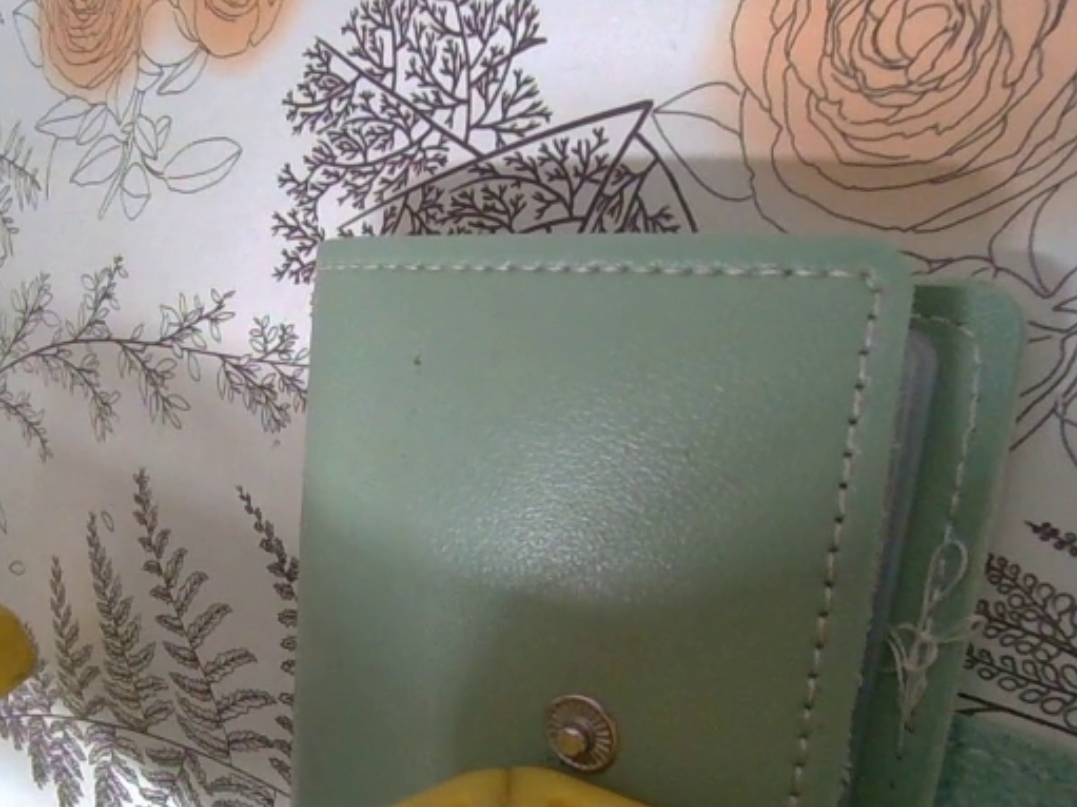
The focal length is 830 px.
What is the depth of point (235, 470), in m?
0.139
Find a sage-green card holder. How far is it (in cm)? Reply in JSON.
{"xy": [645, 525], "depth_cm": 8.0}
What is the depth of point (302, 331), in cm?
12.8
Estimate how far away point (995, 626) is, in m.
0.079
